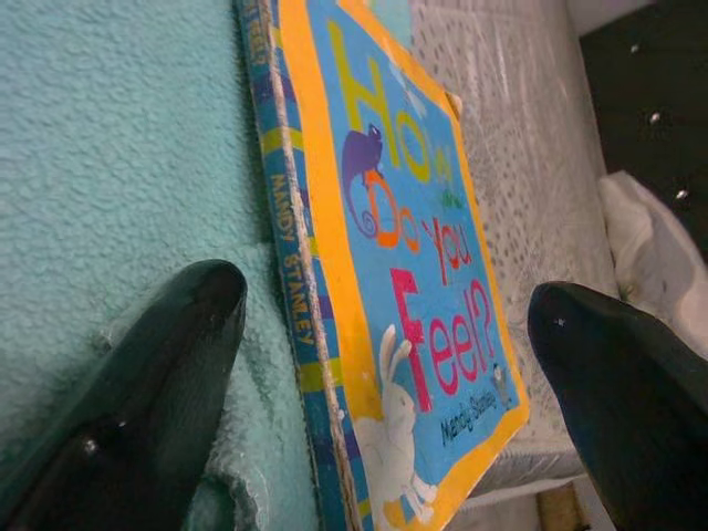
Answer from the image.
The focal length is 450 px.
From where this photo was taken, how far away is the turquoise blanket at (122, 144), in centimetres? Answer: Approximately 9.5 cm.
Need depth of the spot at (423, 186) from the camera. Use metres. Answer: Approximately 0.205 m.
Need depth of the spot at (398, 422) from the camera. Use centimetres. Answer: Approximately 13.4 cm.
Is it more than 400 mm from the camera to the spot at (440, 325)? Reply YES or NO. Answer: NO.
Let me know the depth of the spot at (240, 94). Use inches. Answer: Approximately 4.9 in.
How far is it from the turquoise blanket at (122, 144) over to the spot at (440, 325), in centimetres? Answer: Approximately 13.2 cm.
